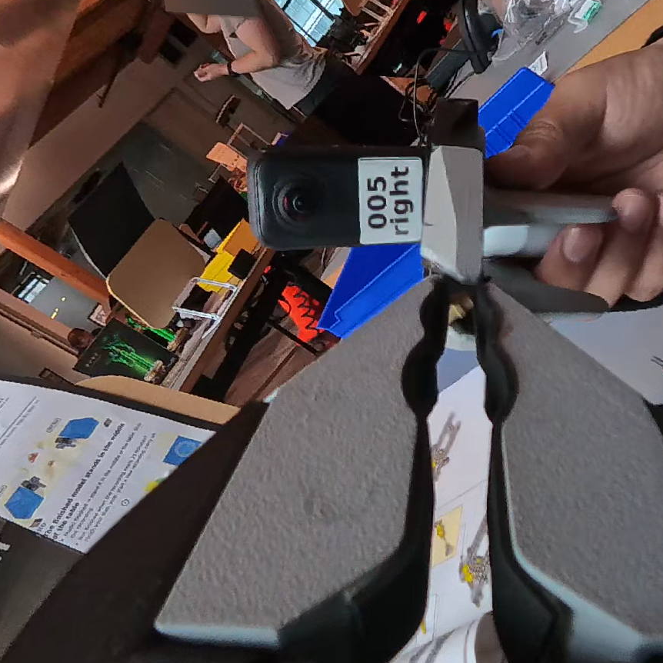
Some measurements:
[request] depth of the blue bin near (374, 286)
[reply] 60.7 cm
[request] If you measured straight from pixel (163, 359) to the blue bin near (374, 286) with a ruler, what would you get?
[reply] 171.7 cm
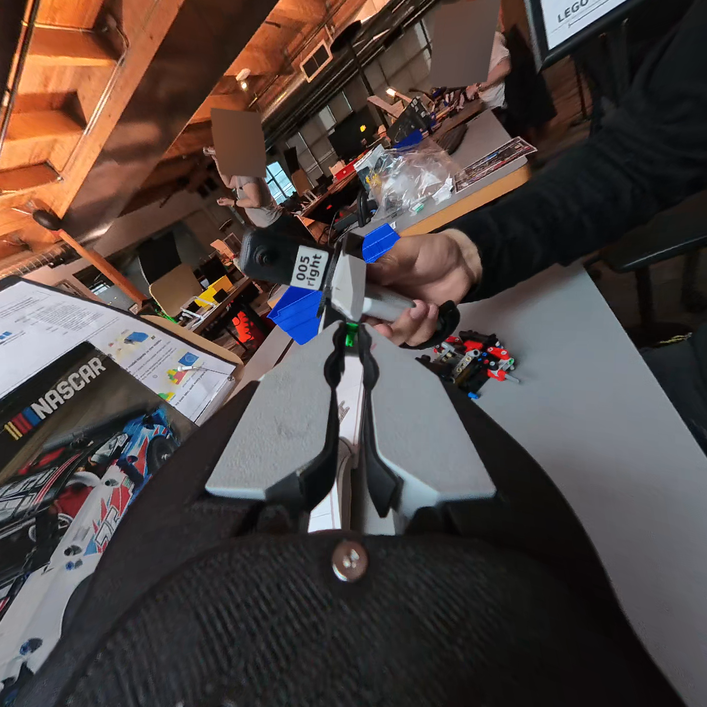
[request] depth of the set box near (76, 440)
[reply] 30.7 cm
[request] If you measured straight from the set box near (76, 440) to the blue bin near (302, 313) with a ruler, what would you get?
[reply] 41.1 cm
